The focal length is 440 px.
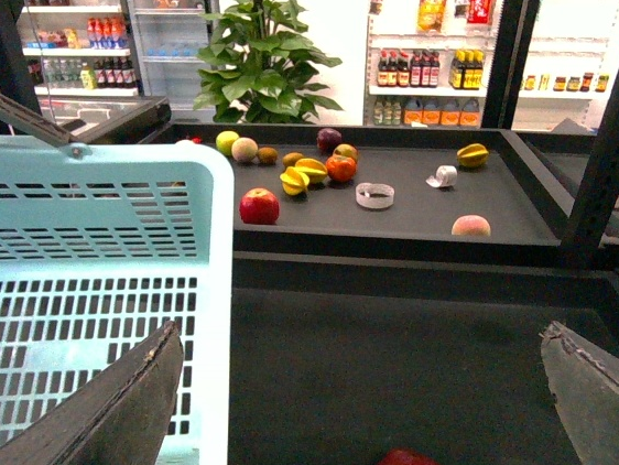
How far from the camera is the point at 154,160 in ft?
1.199

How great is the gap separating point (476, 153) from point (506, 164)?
117 mm

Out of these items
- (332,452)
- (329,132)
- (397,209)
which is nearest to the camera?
(332,452)

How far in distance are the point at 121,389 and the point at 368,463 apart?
54.3 cm

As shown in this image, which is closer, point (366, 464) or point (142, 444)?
point (142, 444)

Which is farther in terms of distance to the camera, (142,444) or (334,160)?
(334,160)

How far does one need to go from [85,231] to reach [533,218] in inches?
39.28

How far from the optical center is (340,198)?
3.903ft

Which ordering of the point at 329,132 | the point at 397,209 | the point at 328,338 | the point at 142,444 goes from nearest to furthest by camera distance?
the point at 142,444, the point at 328,338, the point at 397,209, the point at 329,132

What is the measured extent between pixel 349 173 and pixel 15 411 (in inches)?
39.40

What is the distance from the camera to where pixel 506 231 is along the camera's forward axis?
101.3cm

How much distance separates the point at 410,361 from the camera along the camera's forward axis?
2.256 ft

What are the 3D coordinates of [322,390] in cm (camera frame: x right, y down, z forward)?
(1.9, 23.3, 64.4)

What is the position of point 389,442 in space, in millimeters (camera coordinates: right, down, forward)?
(104, 274, 567)

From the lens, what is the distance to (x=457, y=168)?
1.358 m

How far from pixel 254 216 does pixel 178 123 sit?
0.759 metres

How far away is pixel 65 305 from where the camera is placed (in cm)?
49.4

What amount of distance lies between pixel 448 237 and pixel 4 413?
75.7 centimetres

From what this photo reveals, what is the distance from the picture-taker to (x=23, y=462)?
0.062m

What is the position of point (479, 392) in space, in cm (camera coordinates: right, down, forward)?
(24.8, 23.3, 63.1)

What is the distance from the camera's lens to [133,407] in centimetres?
7.9

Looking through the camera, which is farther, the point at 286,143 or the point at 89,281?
the point at 286,143

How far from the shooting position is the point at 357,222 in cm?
107.7
